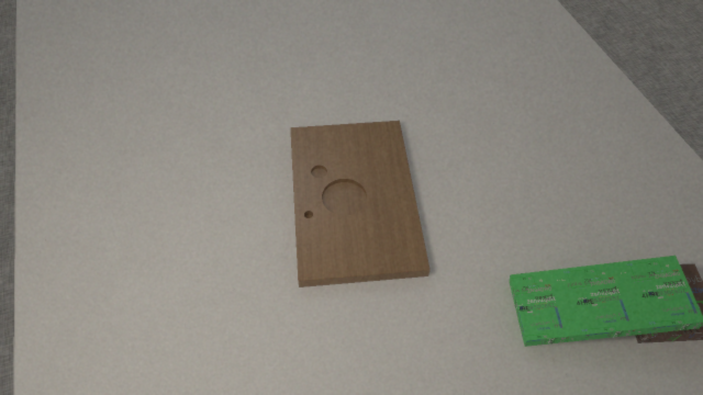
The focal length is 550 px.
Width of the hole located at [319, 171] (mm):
19
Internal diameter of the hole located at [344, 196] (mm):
50
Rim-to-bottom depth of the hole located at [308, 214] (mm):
8
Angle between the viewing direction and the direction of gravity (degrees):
35
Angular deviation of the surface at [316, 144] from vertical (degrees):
90
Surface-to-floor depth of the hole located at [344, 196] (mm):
7
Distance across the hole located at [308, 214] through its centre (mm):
10
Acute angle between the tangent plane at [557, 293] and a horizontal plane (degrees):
10
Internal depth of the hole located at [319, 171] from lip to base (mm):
6
